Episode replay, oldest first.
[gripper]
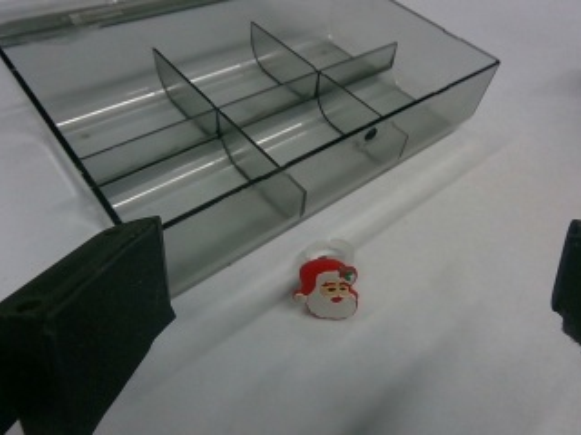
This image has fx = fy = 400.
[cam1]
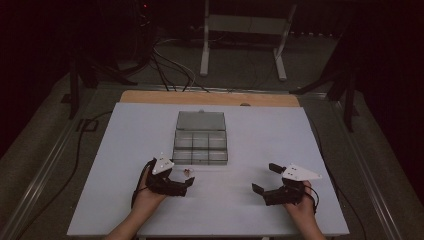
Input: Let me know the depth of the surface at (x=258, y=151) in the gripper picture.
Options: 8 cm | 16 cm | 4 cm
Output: 16 cm
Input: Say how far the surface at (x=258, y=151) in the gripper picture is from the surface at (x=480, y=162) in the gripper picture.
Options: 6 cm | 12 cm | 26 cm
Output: 12 cm
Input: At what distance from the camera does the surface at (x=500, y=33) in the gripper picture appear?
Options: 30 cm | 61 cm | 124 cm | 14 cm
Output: 30 cm
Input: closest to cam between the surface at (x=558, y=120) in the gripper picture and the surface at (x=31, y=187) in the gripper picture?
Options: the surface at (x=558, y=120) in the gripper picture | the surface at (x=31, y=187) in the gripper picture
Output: the surface at (x=31, y=187) in the gripper picture
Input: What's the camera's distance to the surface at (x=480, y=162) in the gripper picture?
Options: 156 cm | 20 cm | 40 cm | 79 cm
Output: 20 cm
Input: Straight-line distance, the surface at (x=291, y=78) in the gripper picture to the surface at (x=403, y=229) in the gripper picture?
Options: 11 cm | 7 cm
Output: 11 cm
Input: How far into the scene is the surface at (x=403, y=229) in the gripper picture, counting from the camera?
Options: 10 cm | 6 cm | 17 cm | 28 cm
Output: 17 cm
